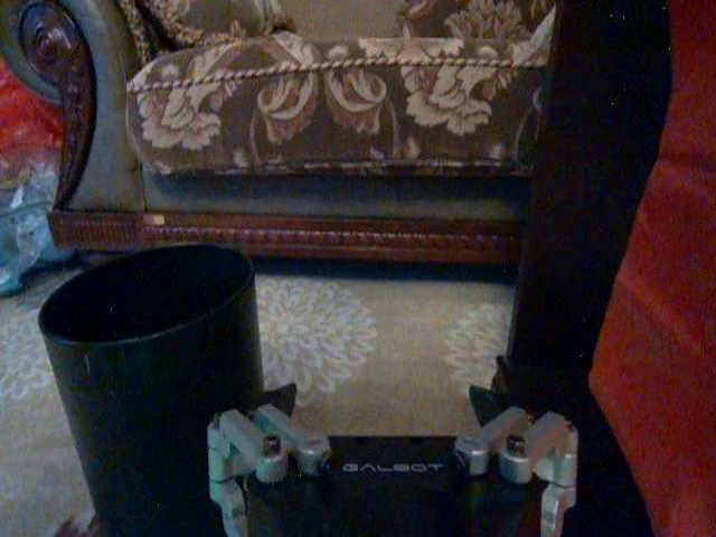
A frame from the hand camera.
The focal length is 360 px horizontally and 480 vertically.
How far off is the small round black trash bin at pixel (151, 370) from whoever took this picture, in cm?
Answer:
34.5
How far off is the surface at (424, 157) from whoever took this picture, in cm?
Answer:
79.9
How far off is the surface at (415, 387) from whoever took this picture, in cm?
Answer:
71.2
